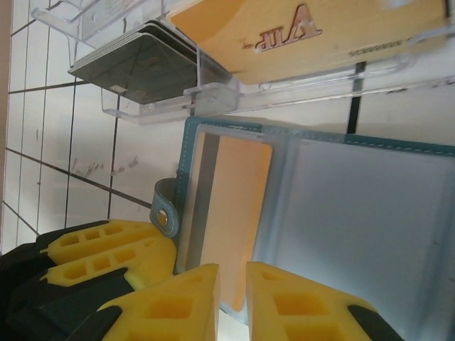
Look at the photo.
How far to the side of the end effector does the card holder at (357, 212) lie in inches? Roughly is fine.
2 right
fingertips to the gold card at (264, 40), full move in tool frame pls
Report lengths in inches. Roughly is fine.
0 right, 3 up, 2 forward
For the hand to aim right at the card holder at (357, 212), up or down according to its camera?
up
